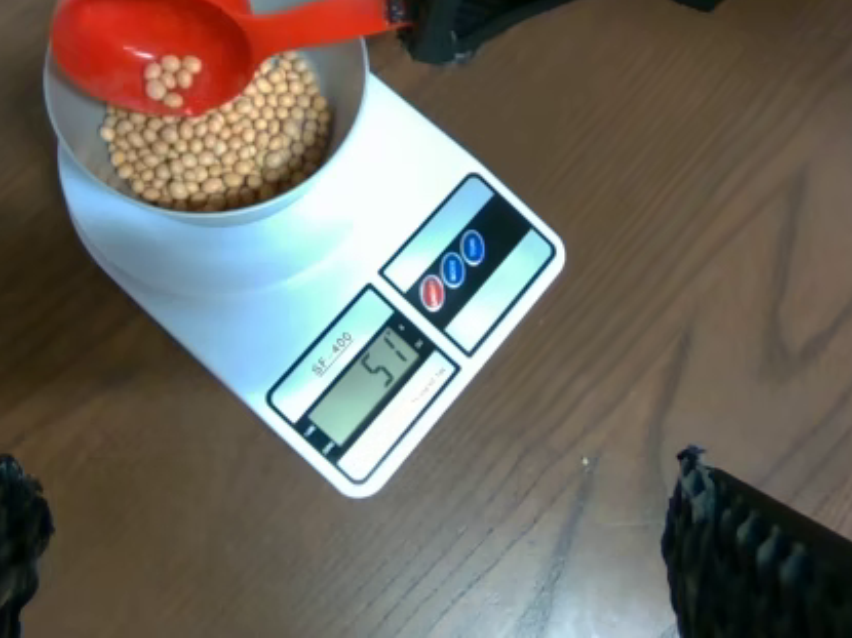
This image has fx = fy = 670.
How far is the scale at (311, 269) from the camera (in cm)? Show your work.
Actual size ~ 15.1 cm
Edges: (189, 352), (414, 110)
Apparent size = sqrt((414 - 189)**2 + (352 - 110)**2) = 330 px
Distance from the camera = focal length * actual size / apparent size = 670 * 15.1 / 330 = 30.7 cm
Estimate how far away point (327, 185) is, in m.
0.291
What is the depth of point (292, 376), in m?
0.281
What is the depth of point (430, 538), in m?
0.288
